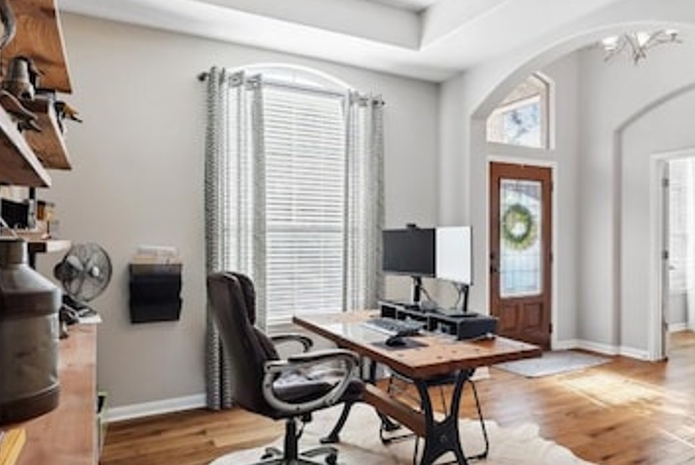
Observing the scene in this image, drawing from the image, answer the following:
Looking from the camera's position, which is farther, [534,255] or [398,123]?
[534,255]

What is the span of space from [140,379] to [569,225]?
4.69 m

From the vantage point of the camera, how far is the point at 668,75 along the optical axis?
4844 mm

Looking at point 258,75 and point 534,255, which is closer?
point 258,75

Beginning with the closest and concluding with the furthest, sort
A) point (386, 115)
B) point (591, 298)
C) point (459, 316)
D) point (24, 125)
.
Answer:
1. point (24, 125)
2. point (459, 316)
3. point (386, 115)
4. point (591, 298)

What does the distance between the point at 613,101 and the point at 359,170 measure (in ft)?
10.2

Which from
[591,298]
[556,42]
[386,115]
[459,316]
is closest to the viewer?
[459,316]

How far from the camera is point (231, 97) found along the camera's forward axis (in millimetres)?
4264

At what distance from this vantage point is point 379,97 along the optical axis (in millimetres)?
4737

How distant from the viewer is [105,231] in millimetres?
3941

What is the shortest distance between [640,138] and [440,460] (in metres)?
4.28

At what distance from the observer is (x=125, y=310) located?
13.1 ft

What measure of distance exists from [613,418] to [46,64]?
3.90 meters

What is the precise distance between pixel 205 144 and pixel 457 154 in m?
2.24

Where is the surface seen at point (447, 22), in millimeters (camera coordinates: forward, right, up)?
(3964, 805, 1629)

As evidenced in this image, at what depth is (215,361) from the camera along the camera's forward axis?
4.11 meters

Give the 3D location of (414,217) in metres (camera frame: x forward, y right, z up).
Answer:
(4.97, 0.68, 0.14)

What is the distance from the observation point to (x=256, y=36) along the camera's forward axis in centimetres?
415

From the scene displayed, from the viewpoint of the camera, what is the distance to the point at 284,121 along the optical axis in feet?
14.7

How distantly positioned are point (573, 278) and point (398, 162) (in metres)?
2.70

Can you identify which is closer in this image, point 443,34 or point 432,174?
point 443,34

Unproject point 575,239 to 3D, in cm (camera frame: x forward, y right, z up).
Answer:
(592, 277, -8)

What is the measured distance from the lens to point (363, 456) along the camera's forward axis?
10.1 feet
